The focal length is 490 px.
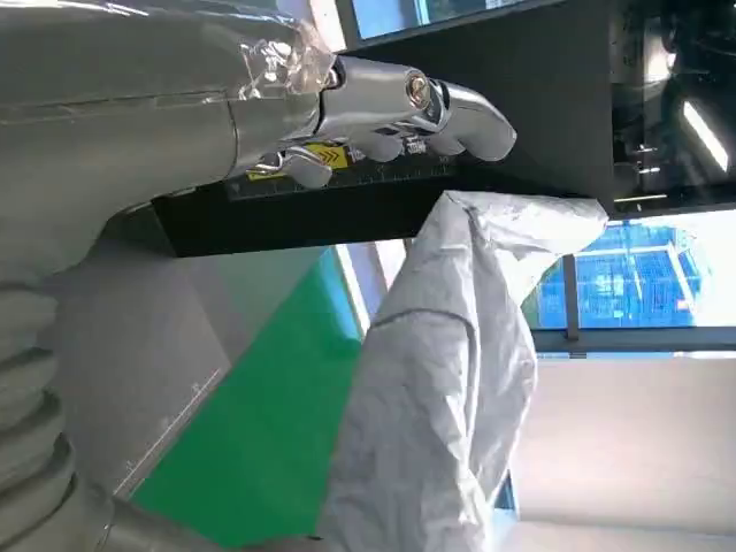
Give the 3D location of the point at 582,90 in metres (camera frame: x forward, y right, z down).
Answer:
(0.299, 0.134, -0.116)

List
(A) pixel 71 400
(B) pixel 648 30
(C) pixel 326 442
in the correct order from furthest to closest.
(C) pixel 326 442 > (A) pixel 71 400 > (B) pixel 648 30

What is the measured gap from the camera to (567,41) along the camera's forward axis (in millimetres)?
288

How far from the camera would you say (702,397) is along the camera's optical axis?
262.0 cm

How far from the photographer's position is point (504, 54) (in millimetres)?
304

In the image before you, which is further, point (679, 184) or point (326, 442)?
point (326, 442)

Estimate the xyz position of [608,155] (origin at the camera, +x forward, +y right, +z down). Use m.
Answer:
(0.313, 0.158, -0.079)

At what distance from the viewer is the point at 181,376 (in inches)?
19.73

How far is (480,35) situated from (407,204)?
12.9 centimetres

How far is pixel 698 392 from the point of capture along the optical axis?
2621 millimetres

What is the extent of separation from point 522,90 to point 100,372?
1.289ft

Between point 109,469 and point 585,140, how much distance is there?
0.45 m

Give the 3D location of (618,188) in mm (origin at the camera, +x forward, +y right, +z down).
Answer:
(321, 168, -59)

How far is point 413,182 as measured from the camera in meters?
0.37

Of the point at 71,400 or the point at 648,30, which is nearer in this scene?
the point at 648,30

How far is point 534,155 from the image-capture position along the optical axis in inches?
12.94

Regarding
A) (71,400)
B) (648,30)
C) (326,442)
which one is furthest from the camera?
(326,442)

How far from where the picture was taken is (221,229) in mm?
458

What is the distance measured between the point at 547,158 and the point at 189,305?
0.38 meters

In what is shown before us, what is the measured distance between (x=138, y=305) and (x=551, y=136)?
37.7cm

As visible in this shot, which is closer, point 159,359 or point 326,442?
point 159,359

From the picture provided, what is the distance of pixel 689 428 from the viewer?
2693mm

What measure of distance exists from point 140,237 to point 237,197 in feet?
0.34
